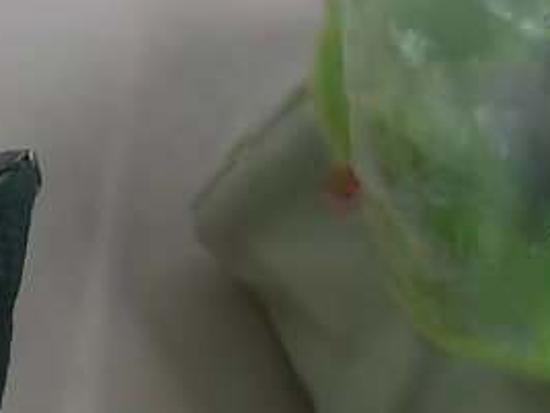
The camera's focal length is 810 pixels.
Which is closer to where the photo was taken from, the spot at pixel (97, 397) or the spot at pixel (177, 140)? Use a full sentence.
Of the spot at pixel (97, 397) and the spot at pixel (177, 140), the camera is closer to the spot at pixel (97, 397).

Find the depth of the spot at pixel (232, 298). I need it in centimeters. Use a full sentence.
The spot at pixel (232, 298) sits 17.9 cm from the camera.

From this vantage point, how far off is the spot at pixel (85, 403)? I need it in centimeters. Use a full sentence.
Looking through the camera, the spot at pixel (85, 403) is about 14.6 cm away.

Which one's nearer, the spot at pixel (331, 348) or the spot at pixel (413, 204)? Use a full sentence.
Of the spot at pixel (331, 348) and the spot at pixel (413, 204), the lower depth value goes to the spot at pixel (413, 204).

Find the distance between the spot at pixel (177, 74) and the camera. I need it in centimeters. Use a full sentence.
The depth at the spot at pixel (177, 74) is 21.8 cm.

